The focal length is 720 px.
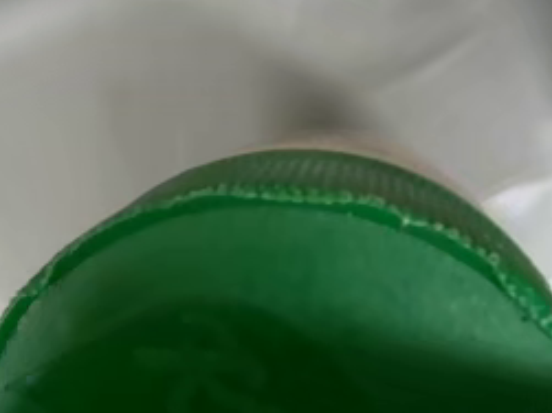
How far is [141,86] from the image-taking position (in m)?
0.19

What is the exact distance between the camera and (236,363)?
0.06 metres

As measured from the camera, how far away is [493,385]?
5.8cm

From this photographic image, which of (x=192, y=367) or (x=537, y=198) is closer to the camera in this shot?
(x=192, y=367)

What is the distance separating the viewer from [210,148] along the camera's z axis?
189 millimetres

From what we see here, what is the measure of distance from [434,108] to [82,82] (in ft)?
0.30

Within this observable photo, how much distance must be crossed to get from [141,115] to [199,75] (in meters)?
0.02

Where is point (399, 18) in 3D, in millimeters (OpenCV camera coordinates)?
(31, -47, 185)

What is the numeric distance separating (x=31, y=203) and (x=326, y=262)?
0.495 ft

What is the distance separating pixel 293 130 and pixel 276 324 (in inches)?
5.27

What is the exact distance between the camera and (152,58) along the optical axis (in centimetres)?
18.7

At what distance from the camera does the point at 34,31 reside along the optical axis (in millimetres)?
185

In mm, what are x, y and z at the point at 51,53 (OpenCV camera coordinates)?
(-59, -40, 187)

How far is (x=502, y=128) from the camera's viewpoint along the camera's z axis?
0.19 metres

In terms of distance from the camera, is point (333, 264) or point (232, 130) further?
point (232, 130)

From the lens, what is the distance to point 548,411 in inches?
2.27

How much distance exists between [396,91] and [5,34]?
102 mm

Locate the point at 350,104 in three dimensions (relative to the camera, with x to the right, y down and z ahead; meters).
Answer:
(0.019, -0.026, 0.188)

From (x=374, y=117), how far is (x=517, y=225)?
0.154ft

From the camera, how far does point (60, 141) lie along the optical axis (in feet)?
0.62
